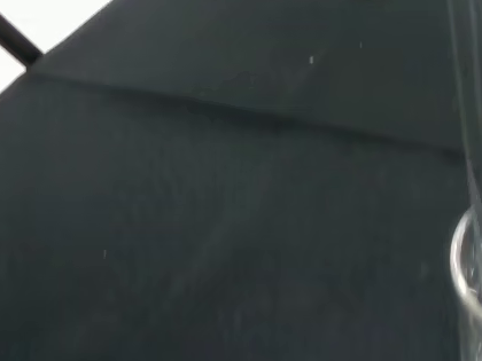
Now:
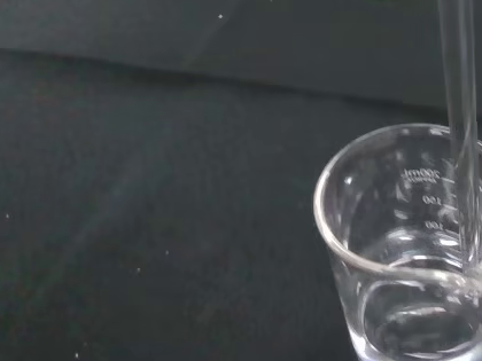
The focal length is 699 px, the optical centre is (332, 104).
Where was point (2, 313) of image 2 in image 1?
[101, 353]
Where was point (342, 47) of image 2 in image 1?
[437, 97]
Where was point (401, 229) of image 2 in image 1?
out of view
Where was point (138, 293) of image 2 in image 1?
[238, 341]
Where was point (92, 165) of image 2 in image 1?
[188, 205]
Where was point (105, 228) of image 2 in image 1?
[202, 270]
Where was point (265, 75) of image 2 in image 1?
[359, 122]
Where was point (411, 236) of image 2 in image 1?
out of view
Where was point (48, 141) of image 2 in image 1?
[144, 178]
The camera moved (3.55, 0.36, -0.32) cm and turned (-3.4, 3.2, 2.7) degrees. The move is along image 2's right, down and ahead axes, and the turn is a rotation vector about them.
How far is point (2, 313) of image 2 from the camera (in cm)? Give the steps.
Match in image 1: (101, 353)
Lens distortion: small
Corrected for the turn = (101, 353) rotated by (3.4, -3.2, -2.7) degrees = (73, 323)
Disparity in x = 73 − 2 = 71 px
Pixels from centre = 73 − 332 = -259 px
Depth = (focal length × move right − pixels from centre × move ahead) / disparity = (699 × 3.55 − (-259) × (-0.32)) / 71 = (2481.45 − 82.88) / 71 = 2398.57 / 71 = 33.8 cm
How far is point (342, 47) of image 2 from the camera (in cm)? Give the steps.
Match in image 1: (437, 97)
Lens distortion: small
Corrected for the turn = (437, 97) rotated by (3.4, -3.2, -2.7) degrees = (396, 52)
Disparity in x = 396 − 342 = 54 px
Pixels from centre = 396 − 332 = 64 px
Depth = (focal length × move right − pixels from centre × move ahead) / disparity = (699 × 3.55 − 64 × (-0.32)) / 54 = (2481.45 − (-20.48)) / 54 = 2501.93 / 54 = 46.3 cm
